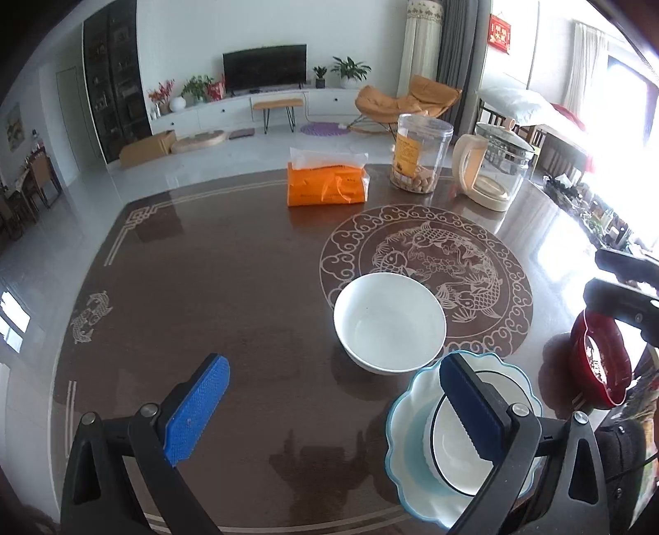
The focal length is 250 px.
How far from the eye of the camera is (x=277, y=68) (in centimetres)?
187.8

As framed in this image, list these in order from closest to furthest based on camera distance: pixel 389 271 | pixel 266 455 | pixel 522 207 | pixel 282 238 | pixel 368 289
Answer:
pixel 266 455 → pixel 368 289 → pixel 389 271 → pixel 282 238 → pixel 522 207

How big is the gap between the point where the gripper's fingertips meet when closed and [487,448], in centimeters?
9.0

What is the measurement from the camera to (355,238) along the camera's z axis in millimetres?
398

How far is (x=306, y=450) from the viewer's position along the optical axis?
0.206m

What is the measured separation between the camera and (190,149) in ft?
6.354

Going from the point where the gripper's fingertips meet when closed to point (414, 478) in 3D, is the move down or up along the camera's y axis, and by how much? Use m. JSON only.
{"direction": "down", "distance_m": 0.121}

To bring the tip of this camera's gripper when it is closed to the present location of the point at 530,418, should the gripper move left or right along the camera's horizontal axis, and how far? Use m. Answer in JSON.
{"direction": "right", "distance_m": 0.065}

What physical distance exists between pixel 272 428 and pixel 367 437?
95mm

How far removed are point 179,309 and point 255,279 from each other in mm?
116

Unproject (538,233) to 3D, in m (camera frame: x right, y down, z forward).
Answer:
(0.503, -0.123, 0.464)

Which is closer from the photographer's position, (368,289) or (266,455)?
(266,455)

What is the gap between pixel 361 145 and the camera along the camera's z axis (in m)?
1.927

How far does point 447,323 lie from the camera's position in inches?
11.96

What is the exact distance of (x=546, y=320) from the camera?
1.008 feet

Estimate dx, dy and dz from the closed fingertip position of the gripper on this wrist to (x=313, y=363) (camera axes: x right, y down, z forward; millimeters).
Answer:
(-22, 53, 136)

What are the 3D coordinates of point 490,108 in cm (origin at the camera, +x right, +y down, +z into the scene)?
(145.9, -162.9, 159.8)

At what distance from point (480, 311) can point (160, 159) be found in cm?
286.3

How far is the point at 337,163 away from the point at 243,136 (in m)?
2.277

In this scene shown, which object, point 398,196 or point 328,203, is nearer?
point 328,203

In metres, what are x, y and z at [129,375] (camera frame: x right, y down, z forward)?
(-0.261, 0.118, 0.229)

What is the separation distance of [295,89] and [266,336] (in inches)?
107.56

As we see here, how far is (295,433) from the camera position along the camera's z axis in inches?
8.53

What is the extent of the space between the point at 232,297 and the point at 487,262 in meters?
0.408

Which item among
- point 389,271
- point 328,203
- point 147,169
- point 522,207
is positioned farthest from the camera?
point 147,169

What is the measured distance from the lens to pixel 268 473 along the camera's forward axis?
0.187m

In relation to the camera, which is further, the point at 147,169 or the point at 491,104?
the point at 147,169
